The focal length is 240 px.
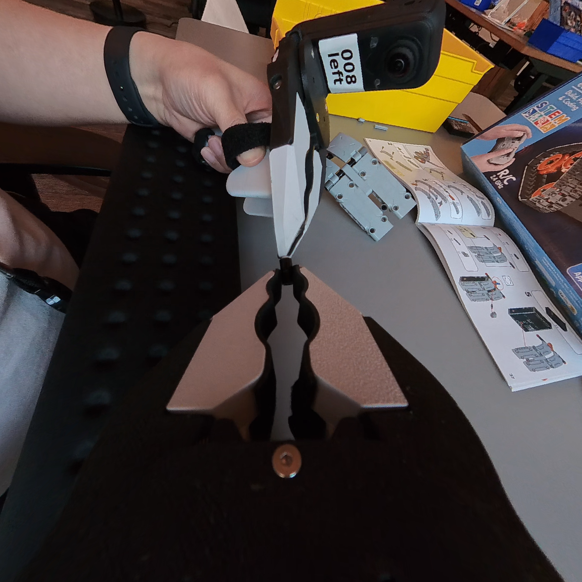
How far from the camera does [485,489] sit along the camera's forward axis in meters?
0.049

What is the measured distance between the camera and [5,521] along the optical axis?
94 mm

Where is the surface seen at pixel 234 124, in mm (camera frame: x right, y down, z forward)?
(-39, -115, 169)

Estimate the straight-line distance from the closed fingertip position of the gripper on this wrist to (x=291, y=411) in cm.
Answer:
8.9

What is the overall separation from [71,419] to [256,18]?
2.132 meters

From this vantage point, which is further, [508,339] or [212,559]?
[508,339]

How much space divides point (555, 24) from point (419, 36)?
2370mm

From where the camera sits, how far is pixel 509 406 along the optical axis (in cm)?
19.1

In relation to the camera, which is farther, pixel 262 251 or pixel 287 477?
pixel 262 251

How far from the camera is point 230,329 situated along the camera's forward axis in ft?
0.293

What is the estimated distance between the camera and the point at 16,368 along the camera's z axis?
0.151 m

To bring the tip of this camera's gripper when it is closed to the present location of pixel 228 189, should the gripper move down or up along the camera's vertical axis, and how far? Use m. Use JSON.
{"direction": "up", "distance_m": 0.058}

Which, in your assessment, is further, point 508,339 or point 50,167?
point 50,167

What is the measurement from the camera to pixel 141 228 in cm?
17.4

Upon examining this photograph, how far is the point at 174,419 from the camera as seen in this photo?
62mm

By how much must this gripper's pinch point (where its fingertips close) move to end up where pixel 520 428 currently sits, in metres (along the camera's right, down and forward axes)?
(0.174, 0.117, 0.031)

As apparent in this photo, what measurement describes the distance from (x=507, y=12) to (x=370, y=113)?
248.2cm

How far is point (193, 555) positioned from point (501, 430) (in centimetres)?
22.9

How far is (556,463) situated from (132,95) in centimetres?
42.8

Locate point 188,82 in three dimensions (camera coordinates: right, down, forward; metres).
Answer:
(-0.073, -0.148, 0.173)

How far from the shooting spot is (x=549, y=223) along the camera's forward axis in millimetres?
258

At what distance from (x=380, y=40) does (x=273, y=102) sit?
0.283ft

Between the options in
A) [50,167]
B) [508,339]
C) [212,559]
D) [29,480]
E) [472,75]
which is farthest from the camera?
[472,75]

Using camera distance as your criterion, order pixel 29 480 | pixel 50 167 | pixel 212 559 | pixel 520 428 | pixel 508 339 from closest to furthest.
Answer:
1. pixel 212 559
2. pixel 29 480
3. pixel 520 428
4. pixel 508 339
5. pixel 50 167

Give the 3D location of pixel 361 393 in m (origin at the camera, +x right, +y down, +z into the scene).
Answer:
(0.020, 0.028, 0.067)

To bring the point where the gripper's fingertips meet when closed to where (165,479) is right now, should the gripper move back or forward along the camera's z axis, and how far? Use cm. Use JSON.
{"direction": "back", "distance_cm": 10.6}

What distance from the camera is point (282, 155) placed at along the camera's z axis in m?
0.144
